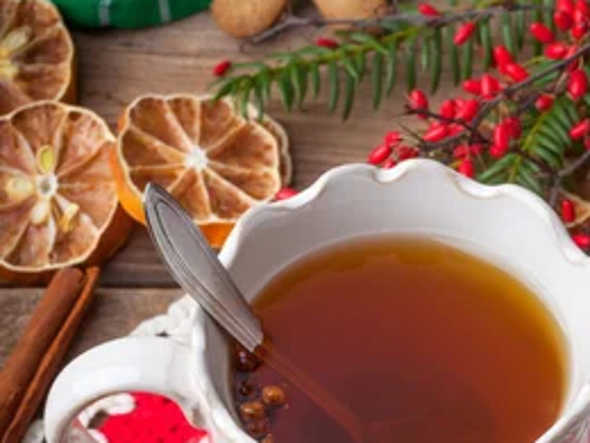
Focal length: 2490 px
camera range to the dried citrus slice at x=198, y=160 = 68.3 cm
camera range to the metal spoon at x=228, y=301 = 55.3 cm
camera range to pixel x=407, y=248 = 58.9 cm
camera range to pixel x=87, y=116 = 68.7 cm
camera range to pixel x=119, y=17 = 72.3 cm
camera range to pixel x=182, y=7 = 73.1 cm
